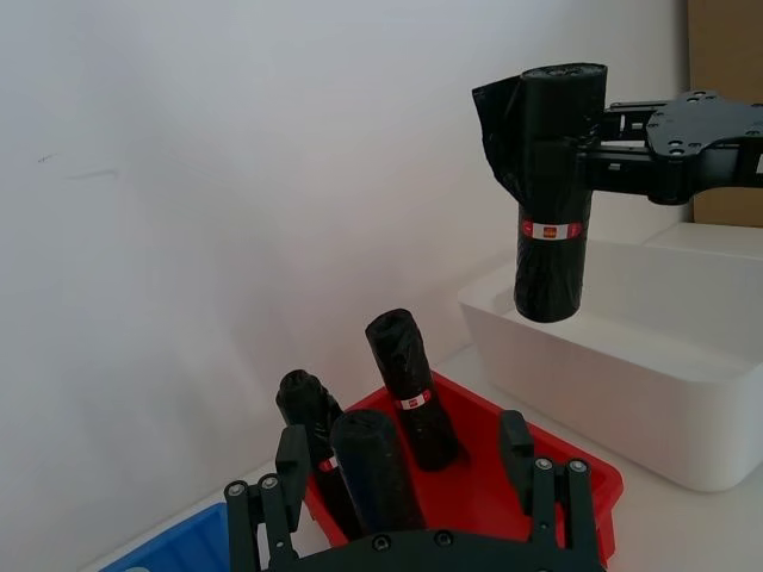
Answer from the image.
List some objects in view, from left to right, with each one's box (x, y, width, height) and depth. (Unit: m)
blue plastic bin: [101, 503, 129, 69]; 0.384 m
red plastic bin: [305, 373, 319, 192]; 0.412 m
white plastic bin: [459, 224, 304, 267]; 0.497 m
brown cardboard box: [688, 0, 75, 226]; 0.658 m

